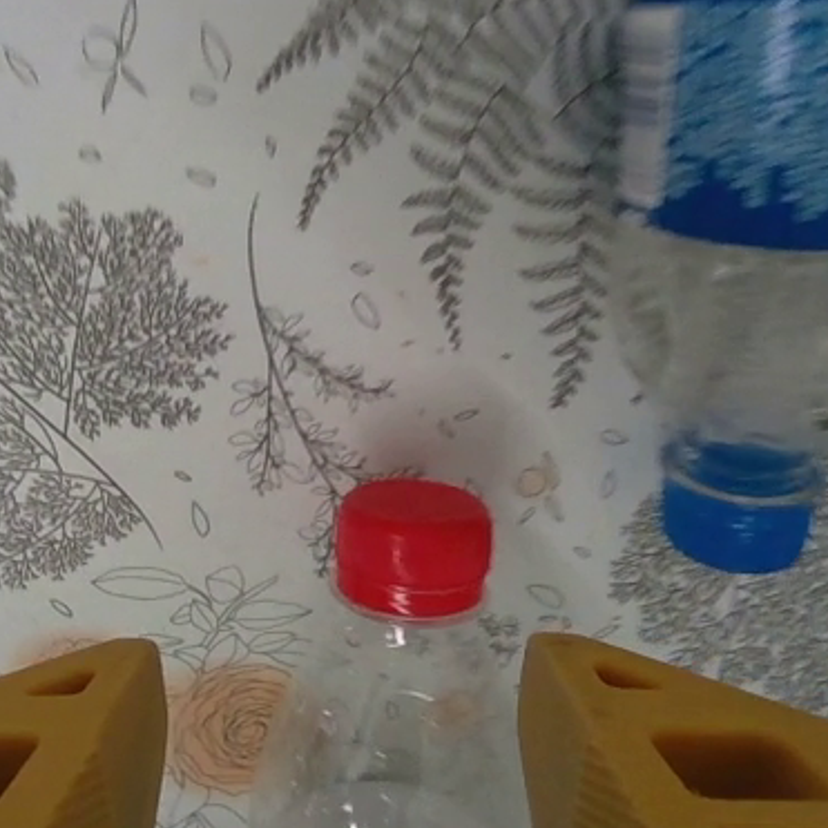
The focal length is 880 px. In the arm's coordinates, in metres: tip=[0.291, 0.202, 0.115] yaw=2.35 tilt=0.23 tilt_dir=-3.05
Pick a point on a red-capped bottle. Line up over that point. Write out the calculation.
Red-capped bottle: at (402, 717)
Where the gripper would land: (271, 389)
Offset right in the image ~ 0.030 m
Offset up in the image ~ -0.087 m
Image right, in the arm's axes = (cos(yaw), sin(yaw)) = (cos(2.35), sin(2.35)) = (-0.703, 0.711)
Image up, in the arm's axes = (-sin(yaw), cos(yaw)) = (-0.711, -0.703)
Move = offset right * image right + offset up * image up = 0.030 * (-0.703, 0.711) + (-0.087) * (-0.711, -0.703) = (0.041, 0.082) m
Target = tip + move = (0.291, 0.202) + (0.041, 0.082) = (0.332, 0.284) m
Distance to move = sqrt(0.041**2 + 0.082**2) = 0.092 m
Lined up already (within 0.02 m)? 0.092 >= 0.02, so no
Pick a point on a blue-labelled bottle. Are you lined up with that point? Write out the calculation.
Blue-labelled bottle: at (804, 117)
Where the gripper would land: (271, 389)
Offset right in the image ~ 0.078 m
Offset up in the image ~ 0.056 m
Image right, in the arm's axes = (cos(yaw), sin(yaw)) = (cos(2.35), sin(2.35)) = (-0.703, 0.711)
Image up, in the arm's axes = (-sin(yaw), cos(yaw)) = (-0.711, -0.703)
Move = offset right * image right + offset up * image up = 0.078 * (-0.703, 0.711) + 0.056 * (-0.711, -0.703) = (-0.095, 0.016) m
Target = tip + move = (0.291, 0.202) + (-0.095, 0.016) = (0.196, 0.218) m
Distance to move = sqrt((-0.095)**2 + 0.016**2) = 0.096 m
Lined up (within 0.02 m)? 0.096 >= 0.02, so no
